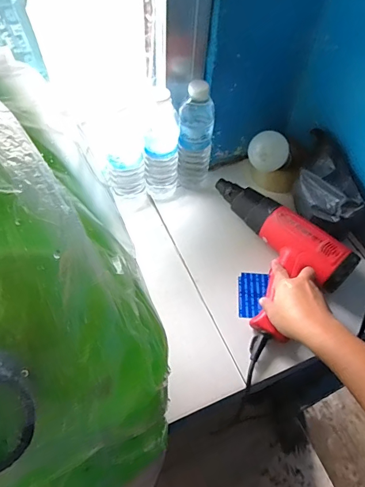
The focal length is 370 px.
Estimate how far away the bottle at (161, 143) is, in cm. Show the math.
Edge pixels: (163, 87), (159, 200)
Real size ≈ 19.6 cm
Size in pixels = √((163 − 159)² + (200 − 87)²) = 113 px
Distance from the camera = focal length × real size / size in pixels = 370 × 19.6 / 113 = 64.2 cm
